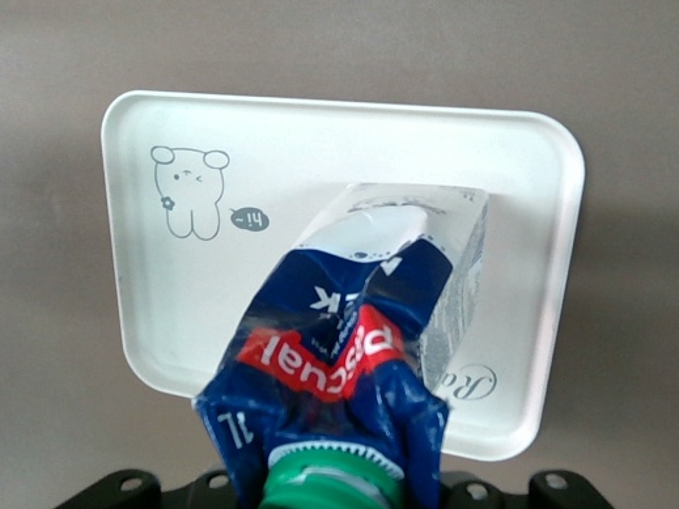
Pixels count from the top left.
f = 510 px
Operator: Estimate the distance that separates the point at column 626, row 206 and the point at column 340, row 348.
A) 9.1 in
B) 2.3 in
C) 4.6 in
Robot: A
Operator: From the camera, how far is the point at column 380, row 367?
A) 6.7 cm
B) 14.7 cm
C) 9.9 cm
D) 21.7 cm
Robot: C
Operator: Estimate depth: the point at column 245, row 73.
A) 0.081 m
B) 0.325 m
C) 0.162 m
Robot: B
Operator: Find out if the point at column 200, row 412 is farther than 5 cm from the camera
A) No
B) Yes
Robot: B
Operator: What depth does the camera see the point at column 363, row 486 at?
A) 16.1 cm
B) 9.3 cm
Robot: B
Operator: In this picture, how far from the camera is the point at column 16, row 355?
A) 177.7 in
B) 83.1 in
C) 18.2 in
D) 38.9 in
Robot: C
